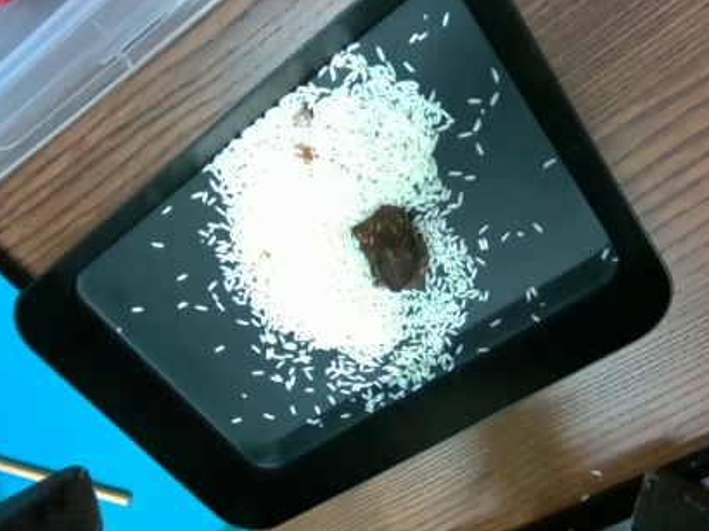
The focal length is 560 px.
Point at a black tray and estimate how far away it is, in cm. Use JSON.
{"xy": [267, 467], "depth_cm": 35.6}
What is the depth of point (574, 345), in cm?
27.9
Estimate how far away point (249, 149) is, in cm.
27.0
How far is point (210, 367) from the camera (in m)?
0.328
